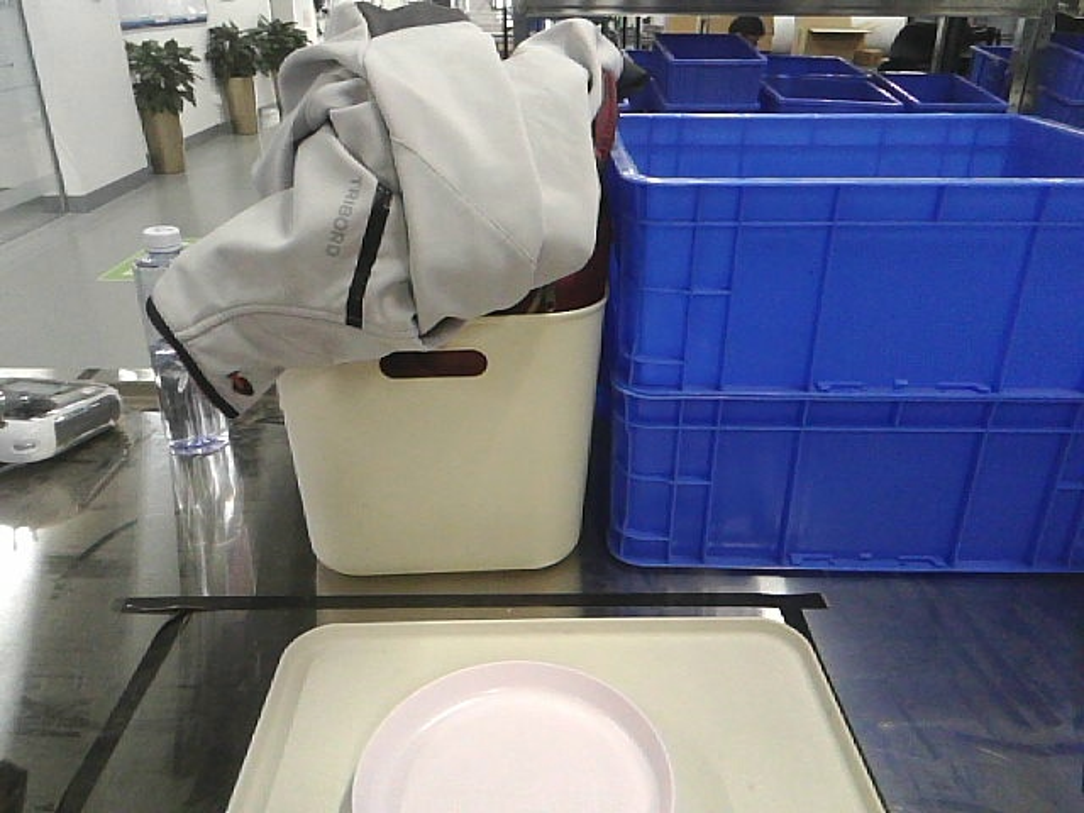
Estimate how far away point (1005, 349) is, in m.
0.607
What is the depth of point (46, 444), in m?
0.816
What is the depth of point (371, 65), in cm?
48.5
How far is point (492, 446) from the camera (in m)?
0.633
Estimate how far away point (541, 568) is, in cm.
68.8
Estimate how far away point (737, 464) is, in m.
0.655
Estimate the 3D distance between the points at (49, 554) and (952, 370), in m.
0.755
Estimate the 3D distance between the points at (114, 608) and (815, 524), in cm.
56.7
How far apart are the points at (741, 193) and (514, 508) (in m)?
0.290
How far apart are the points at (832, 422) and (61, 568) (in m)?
0.642
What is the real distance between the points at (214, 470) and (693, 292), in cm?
54.1
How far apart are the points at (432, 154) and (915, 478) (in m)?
0.452
